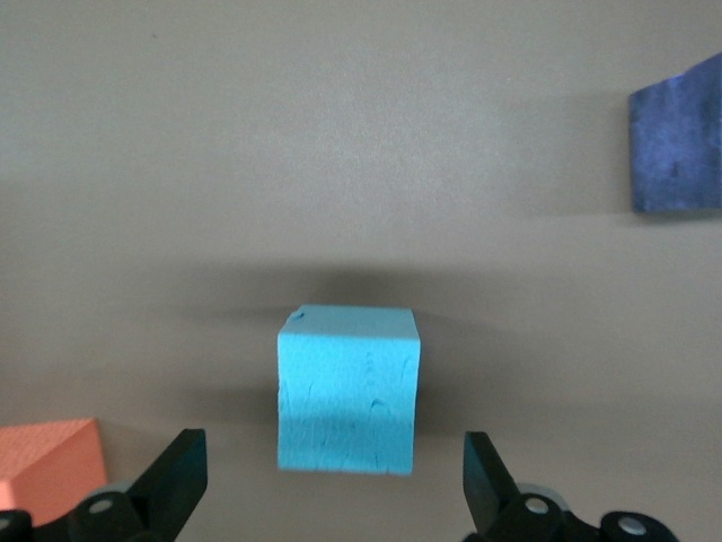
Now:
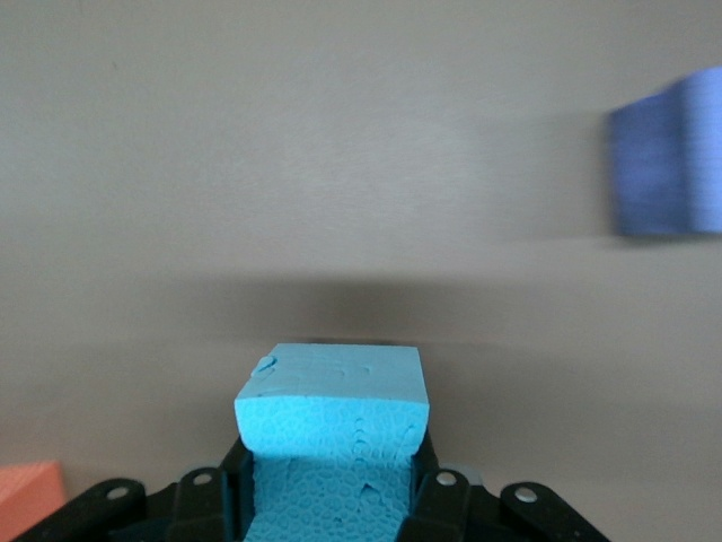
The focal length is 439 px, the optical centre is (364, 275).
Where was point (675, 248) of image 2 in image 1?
[689, 226]
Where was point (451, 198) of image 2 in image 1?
[478, 173]
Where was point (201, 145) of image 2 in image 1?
[237, 116]
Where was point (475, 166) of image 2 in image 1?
[502, 142]
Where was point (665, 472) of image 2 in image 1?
[669, 438]
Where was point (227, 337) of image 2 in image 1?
[258, 302]
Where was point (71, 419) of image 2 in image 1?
[108, 379]
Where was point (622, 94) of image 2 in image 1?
[646, 75]
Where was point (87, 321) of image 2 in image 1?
[124, 285]
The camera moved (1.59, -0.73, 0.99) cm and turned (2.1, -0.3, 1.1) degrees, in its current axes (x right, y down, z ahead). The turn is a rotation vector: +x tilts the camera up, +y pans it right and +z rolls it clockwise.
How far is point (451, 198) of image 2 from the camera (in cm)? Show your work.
Match in image 1: (478, 173)
Lens distortion: small
Corrected for the turn = (478, 173) rotated by (-2.1, 0.3, -1.1) degrees = (478, 188)
Parallax in x = 478 - 451 = 27 px
Pixels from centre = 478 - 364 = 114 px
Depth = (focal length · move right - pixels from centre · move ahead) / parallax = (439 · 1.59 - 114 · 0.99) / 27 = (698.01 - 112.86) / 27 = 585.15 / 27 = 21.7 cm
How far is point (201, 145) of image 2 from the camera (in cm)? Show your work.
Match in image 1: (237, 116)
Lens distortion: small
Corrected for the turn = (237, 116) rotated by (-2.1, 0.3, -1.1) degrees = (238, 137)
Parallax in x = 238 - 201 = 37 px
Pixels from centre = 238 - 364 = -126 px
Depth = (focal length · move right - pixels from centre · move ahead) / parallax = (439 · 1.59 - (-126) · 0.99) / 37 = (698.01 - (-124.74)) / 37 = 822.75 / 37 = 22.2 cm
